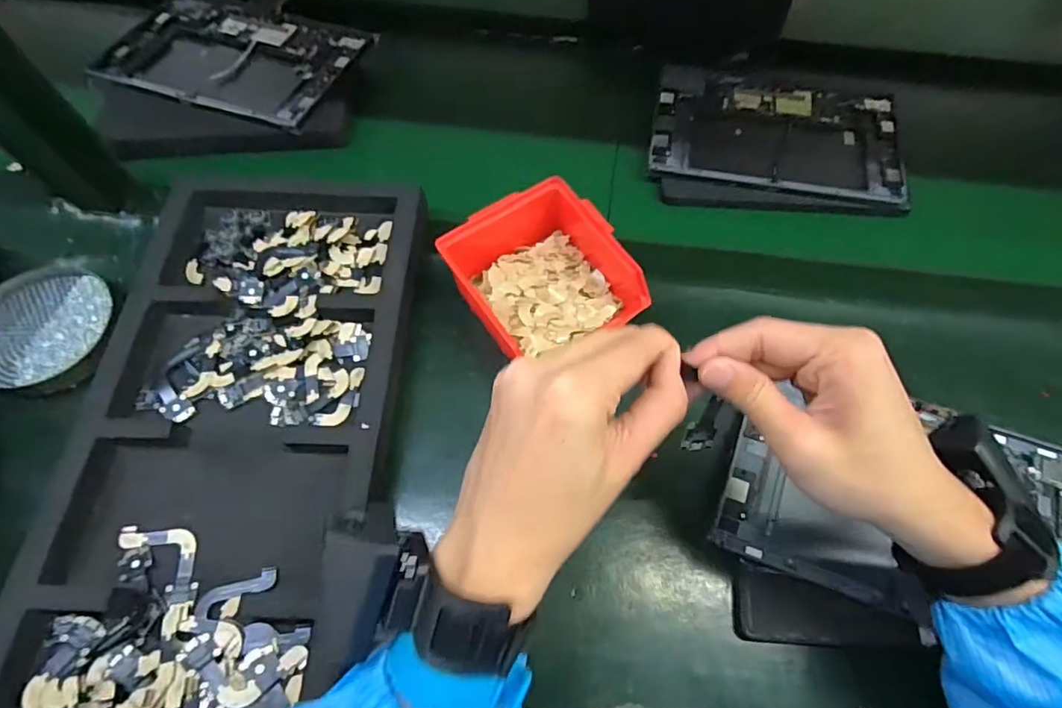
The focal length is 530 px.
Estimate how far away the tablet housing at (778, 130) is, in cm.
57.5
